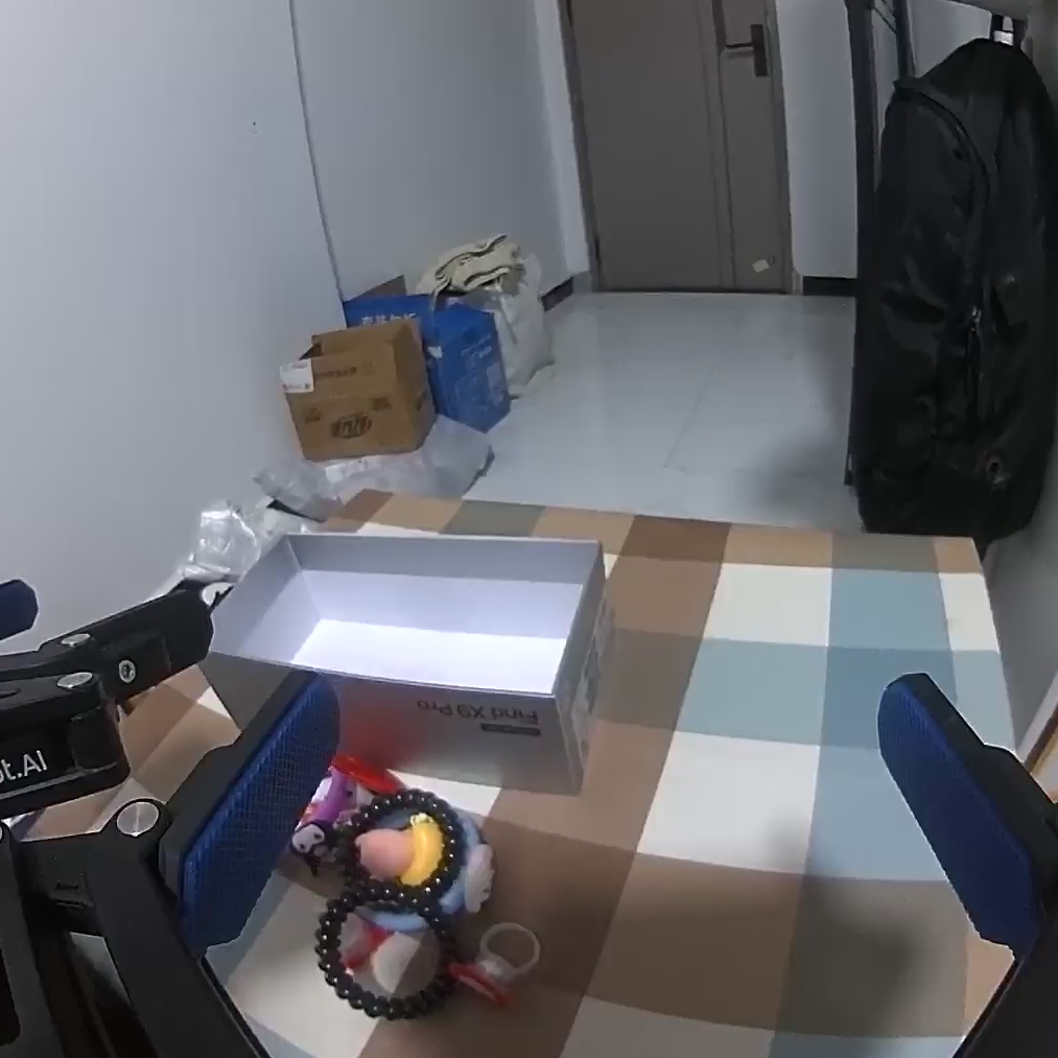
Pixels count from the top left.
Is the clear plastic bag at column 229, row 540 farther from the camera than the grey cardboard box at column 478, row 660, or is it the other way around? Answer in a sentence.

Of the pair the clear plastic bag at column 229, row 540 and the grey cardboard box at column 478, row 660, the one farther out is the clear plastic bag.

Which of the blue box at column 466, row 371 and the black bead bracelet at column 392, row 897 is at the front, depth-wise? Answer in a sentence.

For the blue box at column 466, row 371 versus the black bead bracelet at column 392, row 897, closer to the camera is the black bead bracelet.

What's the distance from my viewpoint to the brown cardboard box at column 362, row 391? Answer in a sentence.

The brown cardboard box at column 362, row 391 is at a depth of 115 centimeters.

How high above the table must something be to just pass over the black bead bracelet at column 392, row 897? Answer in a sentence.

The top of the black bead bracelet at column 392, row 897 is 2 centimeters above the table.

